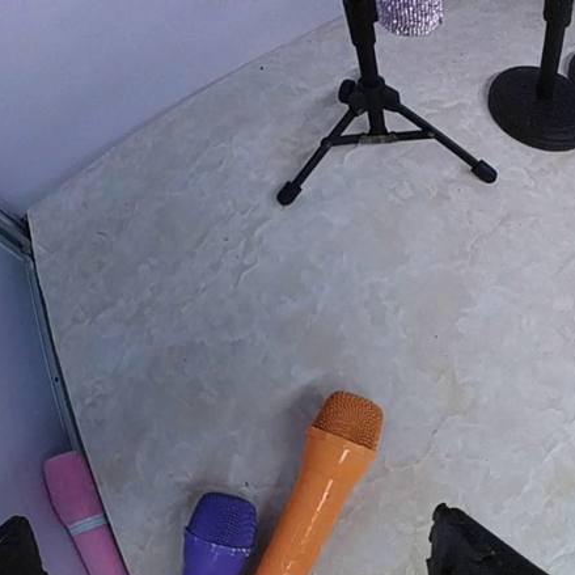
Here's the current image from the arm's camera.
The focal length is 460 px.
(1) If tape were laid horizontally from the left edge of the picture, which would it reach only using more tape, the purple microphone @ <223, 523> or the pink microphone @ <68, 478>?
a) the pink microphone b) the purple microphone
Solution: b)
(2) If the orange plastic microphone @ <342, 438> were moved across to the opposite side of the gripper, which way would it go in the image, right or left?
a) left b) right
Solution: a)
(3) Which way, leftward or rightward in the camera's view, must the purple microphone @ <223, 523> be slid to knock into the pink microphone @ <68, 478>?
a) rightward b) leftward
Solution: b)
